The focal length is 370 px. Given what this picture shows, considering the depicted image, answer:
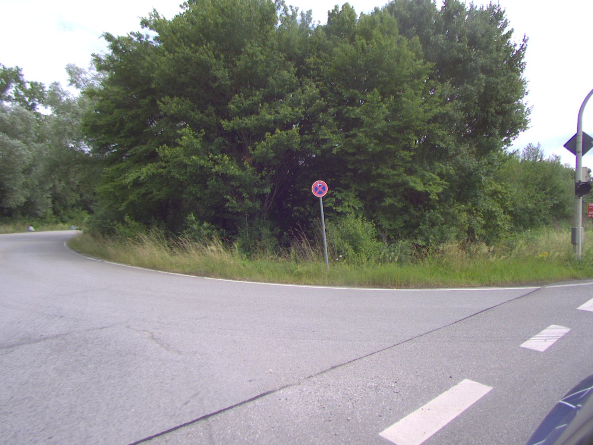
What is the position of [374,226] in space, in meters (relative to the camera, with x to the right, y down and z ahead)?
(2.68, 0.14, 12.97)

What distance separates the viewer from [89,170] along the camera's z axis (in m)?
26.6

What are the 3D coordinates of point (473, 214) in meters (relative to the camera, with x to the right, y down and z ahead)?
(7.06, -0.32, 15.29)

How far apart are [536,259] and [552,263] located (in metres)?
0.36

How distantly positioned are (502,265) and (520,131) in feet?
26.1

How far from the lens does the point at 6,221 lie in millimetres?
39527

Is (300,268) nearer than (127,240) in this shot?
Yes

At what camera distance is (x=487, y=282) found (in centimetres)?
921

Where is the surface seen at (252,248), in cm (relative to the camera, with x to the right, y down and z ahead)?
(-162, 91, 1357)

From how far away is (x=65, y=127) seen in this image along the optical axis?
22.7 meters

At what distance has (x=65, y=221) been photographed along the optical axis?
1956 inches

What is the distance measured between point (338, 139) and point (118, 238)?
31.3ft

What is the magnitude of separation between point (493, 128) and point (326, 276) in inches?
404

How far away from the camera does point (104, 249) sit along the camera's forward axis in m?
14.8

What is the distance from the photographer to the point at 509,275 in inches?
377

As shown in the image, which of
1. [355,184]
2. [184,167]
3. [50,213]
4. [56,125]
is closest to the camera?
[355,184]

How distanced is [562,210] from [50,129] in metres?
39.7

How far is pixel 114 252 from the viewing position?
13894mm

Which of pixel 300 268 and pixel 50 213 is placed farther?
pixel 50 213

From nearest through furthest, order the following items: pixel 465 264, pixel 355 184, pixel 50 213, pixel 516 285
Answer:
1. pixel 516 285
2. pixel 465 264
3. pixel 355 184
4. pixel 50 213

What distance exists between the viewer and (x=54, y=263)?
12.2m

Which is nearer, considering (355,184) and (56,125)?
(355,184)

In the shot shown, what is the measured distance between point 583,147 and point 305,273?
914 cm
